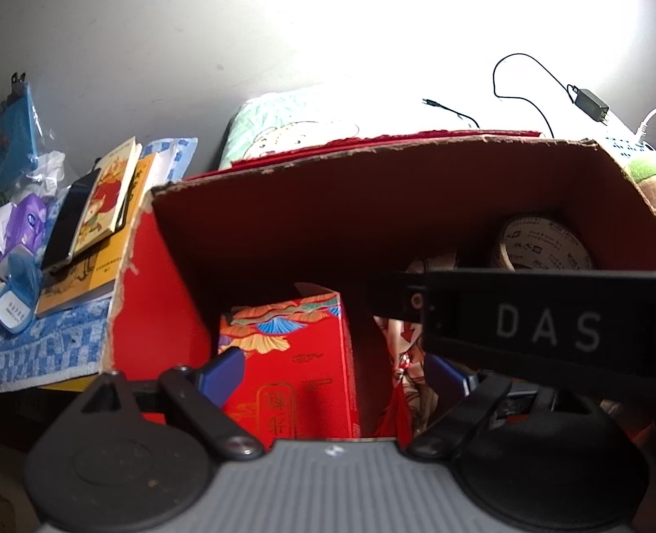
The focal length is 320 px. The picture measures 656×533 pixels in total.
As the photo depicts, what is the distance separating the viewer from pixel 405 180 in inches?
6.86

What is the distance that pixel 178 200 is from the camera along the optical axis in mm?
160

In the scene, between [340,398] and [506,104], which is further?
[506,104]

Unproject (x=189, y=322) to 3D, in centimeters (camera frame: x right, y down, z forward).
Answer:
(-8.6, 3.4, 18.4)

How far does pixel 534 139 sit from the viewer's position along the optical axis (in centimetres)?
15.6

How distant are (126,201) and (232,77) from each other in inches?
11.25

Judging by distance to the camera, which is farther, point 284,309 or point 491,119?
point 491,119

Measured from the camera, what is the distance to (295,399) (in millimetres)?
160

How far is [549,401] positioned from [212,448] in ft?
0.285

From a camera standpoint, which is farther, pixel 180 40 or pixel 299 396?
pixel 180 40

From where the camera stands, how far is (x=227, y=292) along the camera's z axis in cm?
23.3

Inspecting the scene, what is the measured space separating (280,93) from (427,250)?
445 millimetres

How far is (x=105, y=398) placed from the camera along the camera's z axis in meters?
0.076

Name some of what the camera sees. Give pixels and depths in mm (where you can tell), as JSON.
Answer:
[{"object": "blue checked towel", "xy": [46, 345]}, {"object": "purple packet", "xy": [23, 224]}, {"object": "carton", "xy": [172, 263], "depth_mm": 174}, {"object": "black bar marked DAS", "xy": [546, 328], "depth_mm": 40}, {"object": "red box", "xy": [293, 366], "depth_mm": 171}]

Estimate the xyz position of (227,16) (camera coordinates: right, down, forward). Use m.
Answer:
(-0.166, -0.406, 0.385)

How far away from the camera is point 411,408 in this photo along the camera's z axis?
0.154 metres

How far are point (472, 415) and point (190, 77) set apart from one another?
23.98 inches

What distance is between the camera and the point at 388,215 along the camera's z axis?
194 millimetres
